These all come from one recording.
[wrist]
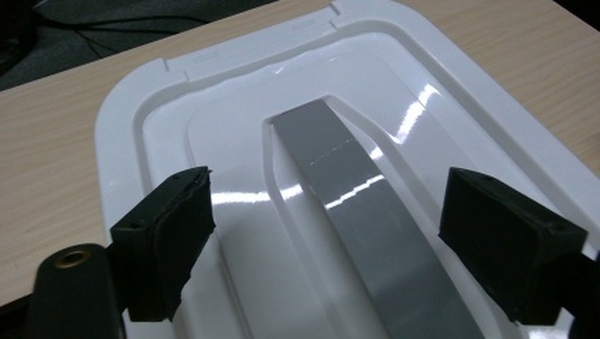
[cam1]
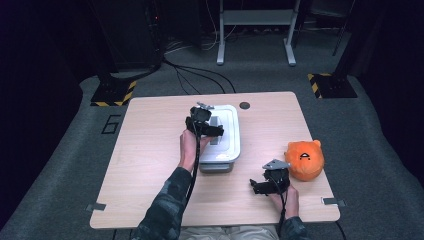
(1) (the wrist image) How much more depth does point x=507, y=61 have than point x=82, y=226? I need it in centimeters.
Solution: That's about 7.4 cm.
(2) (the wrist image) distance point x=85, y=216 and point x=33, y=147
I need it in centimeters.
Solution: Estimated: 10.1 cm.
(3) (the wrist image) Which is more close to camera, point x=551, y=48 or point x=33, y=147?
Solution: It looks like point x=33, y=147 is nearer.
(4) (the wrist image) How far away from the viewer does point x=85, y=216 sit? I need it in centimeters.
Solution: I'd estimate 25.4 cm.
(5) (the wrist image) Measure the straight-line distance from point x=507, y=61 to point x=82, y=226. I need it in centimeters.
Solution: The distance is about 43.6 cm.
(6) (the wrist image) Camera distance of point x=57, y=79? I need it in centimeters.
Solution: Roughly 32.9 cm from the viewpoint.
